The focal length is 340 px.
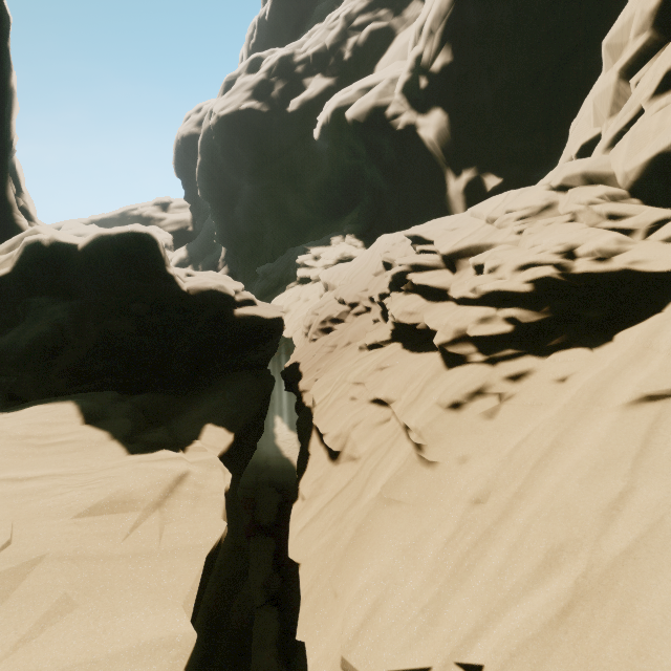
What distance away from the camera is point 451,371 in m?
7.97

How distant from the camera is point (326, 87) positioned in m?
40.0

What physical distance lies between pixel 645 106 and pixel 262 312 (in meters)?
12.2

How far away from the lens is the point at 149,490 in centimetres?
566

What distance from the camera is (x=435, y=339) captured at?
27.9 feet

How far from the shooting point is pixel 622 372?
6016 millimetres

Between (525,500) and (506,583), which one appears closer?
(506,583)

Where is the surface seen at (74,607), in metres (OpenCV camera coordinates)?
(-3.03, 3.16, 3.90)

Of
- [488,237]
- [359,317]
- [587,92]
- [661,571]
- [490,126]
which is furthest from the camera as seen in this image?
[490,126]

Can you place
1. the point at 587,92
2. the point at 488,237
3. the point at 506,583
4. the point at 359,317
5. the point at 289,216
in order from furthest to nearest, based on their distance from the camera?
1. the point at 289,216
2. the point at 587,92
3. the point at 359,317
4. the point at 488,237
5. the point at 506,583

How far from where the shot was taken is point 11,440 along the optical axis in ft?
21.9

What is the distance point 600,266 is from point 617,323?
129 centimetres

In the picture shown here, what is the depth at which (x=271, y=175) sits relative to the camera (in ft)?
144

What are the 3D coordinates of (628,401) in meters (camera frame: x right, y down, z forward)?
(4.89, 1.09, 5.60)

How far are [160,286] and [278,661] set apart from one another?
15041 millimetres

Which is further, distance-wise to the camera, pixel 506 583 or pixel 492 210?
pixel 492 210

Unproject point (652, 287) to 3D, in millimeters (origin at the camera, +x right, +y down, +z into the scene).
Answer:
(6687, -1006, 7074)

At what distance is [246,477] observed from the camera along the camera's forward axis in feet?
72.2

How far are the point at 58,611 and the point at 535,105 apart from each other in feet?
98.5

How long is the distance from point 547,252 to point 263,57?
5995 cm

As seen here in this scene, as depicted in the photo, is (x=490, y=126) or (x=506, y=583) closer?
(x=506, y=583)

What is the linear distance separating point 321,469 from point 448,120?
83.2ft

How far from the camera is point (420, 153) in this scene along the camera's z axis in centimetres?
2544
